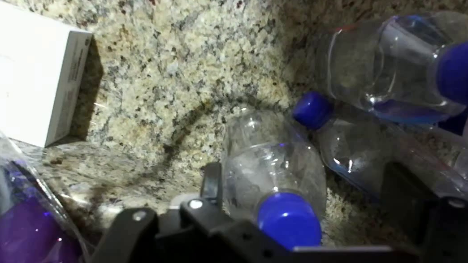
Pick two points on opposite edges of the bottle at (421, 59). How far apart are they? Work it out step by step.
True size ≈ 6.1 cm
Opposite edges: (417, 14), (428, 123)
Size in the image = √((428 − 417)² + (123 − 14)²) = 110 px
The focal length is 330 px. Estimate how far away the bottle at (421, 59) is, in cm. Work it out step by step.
Distance from the camera = focal length × true size / size in the image = 330 × 6.1 / 110 = 18.3 cm
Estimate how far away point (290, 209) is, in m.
0.16
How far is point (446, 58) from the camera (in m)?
0.15
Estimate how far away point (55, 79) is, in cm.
26.0
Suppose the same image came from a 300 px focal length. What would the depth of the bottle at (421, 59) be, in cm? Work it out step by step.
Distance from the camera = focal length × true size / size in the image = 300 × 6.1 / 110 = 16.6 cm
